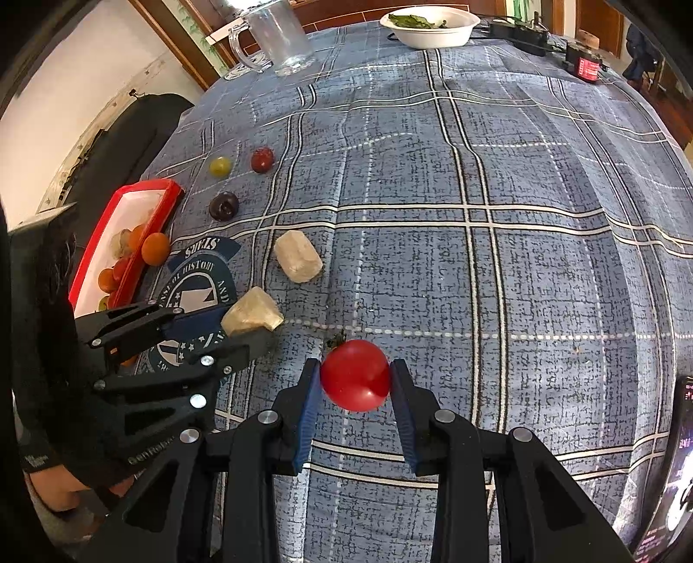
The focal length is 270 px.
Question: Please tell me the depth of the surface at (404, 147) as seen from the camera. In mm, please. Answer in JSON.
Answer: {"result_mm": 188}

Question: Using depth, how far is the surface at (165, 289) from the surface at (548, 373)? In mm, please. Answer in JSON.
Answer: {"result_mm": 316}

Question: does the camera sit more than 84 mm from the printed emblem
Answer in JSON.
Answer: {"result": true}

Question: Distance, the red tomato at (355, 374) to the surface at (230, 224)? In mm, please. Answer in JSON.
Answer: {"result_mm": 186}

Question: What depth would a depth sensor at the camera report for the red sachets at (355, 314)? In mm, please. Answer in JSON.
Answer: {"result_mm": null}

